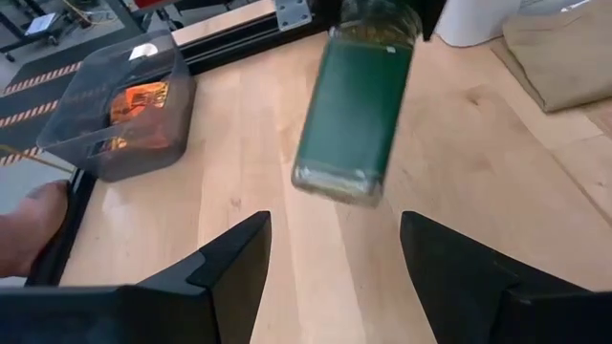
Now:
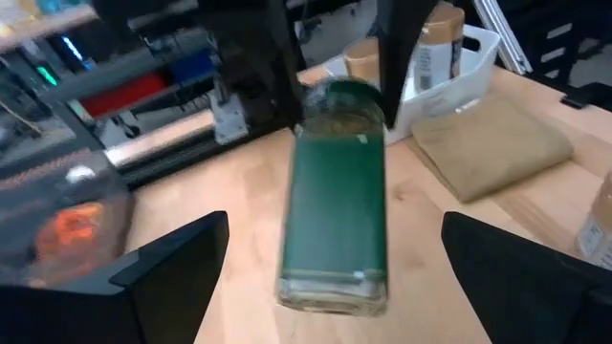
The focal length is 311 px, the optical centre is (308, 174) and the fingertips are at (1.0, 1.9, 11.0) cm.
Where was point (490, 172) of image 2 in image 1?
[583, 84]
